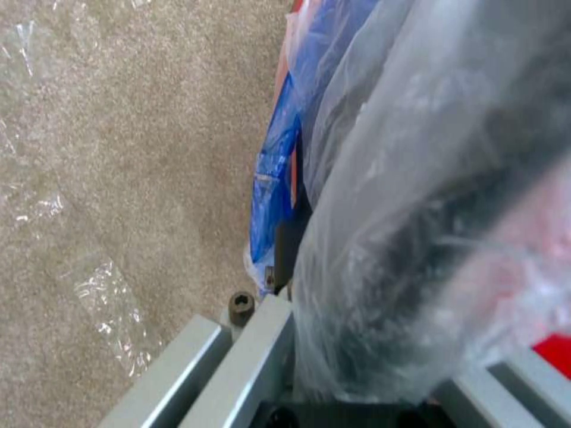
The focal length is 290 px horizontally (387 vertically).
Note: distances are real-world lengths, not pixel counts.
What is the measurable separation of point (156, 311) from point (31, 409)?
0.125 m

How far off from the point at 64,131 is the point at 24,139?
34mm

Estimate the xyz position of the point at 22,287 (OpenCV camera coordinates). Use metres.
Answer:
(-0.242, 0.051, 0.265)

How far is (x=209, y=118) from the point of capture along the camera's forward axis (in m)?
0.301

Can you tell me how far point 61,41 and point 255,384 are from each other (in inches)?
12.84

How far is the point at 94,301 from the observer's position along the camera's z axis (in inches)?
10.97

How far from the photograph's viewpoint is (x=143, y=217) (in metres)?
0.288

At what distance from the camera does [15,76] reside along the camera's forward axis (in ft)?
0.861

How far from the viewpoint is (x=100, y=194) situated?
0.279 m

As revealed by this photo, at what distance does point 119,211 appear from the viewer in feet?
0.929

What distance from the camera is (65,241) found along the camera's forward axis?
273 millimetres

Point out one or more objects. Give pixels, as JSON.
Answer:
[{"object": "clear bag", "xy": [417, 178]}]

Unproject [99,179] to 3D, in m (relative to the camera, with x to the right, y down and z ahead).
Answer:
(-0.179, -0.025, 0.279)

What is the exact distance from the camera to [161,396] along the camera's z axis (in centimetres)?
6.3

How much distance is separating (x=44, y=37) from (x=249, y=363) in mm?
329
